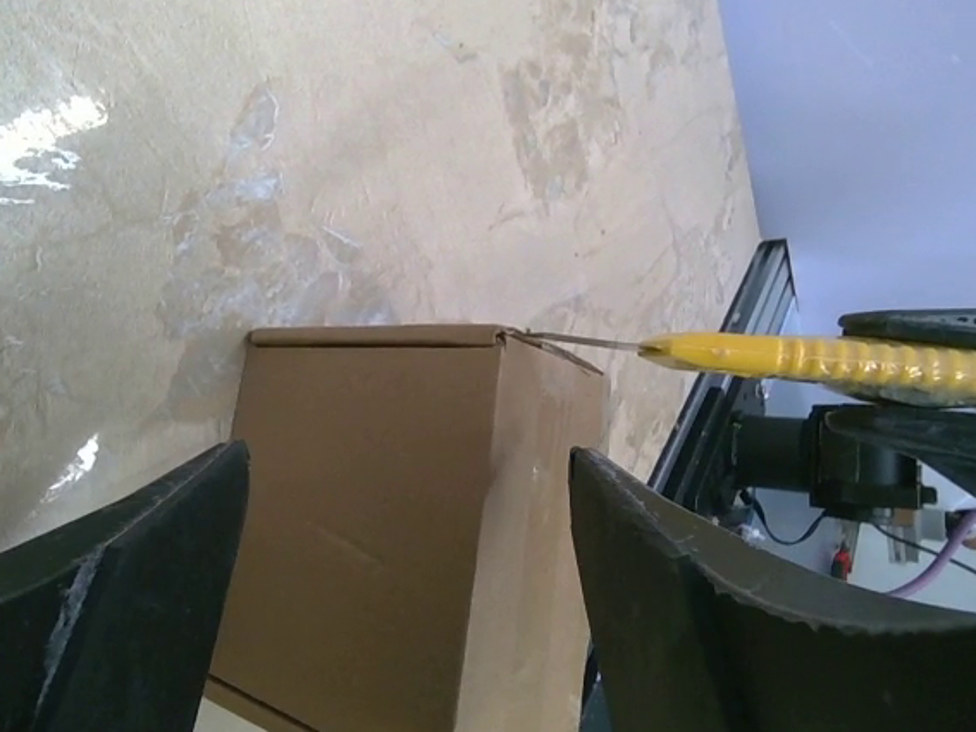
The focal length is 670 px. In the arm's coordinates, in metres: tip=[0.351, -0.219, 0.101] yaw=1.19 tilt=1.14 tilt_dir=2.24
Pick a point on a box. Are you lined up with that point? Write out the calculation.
Box: pixel (403, 619)
Where the gripper would land if lowered vertically: (194, 437)
Offset right in the picture ≈ 0.007 m
Offset up in the picture ≈ -0.039 m
Picture right, in the arm's axes = (cos(yaw), sin(yaw)) = (cos(1.19), sin(1.19)) = (0.372, 0.928)
Picture up, in the arm's axes = (-sin(yaw), cos(yaw)) = (-0.928, 0.372)
Move = offset right * picture right + offset up * picture up = 0.007 * (0.372, 0.928) + (-0.039) * (-0.928, 0.372) = (0.039, -0.008) m
Goal = tip + move = (0.351, -0.219) + (0.039, -0.008) = (0.390, -0.227) m
Distance to move = sqrt(0.039^2 + (-0.008)^2) = 0.040 m
Lined up (within 0.02 m)? 0.040 >= 0.02, so no
